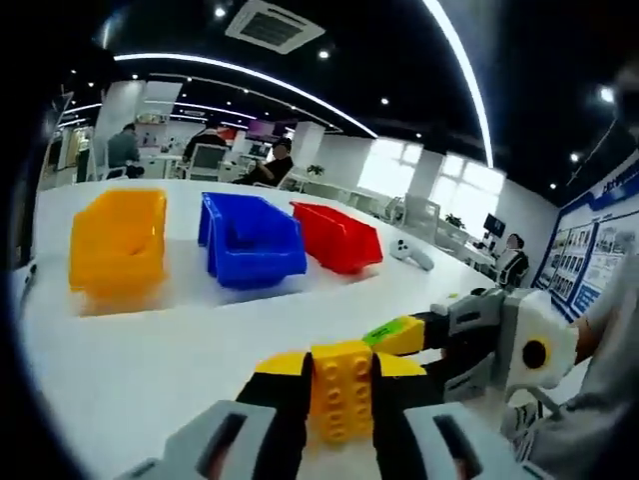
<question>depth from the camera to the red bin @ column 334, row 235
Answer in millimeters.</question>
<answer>341 millimeters</answer>
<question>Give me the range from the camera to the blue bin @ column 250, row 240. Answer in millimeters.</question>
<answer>351 millimeters</answer>
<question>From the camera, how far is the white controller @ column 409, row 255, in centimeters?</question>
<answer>55.4 centimeters</answer>
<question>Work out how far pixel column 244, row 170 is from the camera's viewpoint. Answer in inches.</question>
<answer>110.5 inches</answer>
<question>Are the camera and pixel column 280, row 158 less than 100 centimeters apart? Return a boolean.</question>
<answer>false</answer>
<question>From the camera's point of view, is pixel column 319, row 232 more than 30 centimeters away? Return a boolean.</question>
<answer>true</answer>
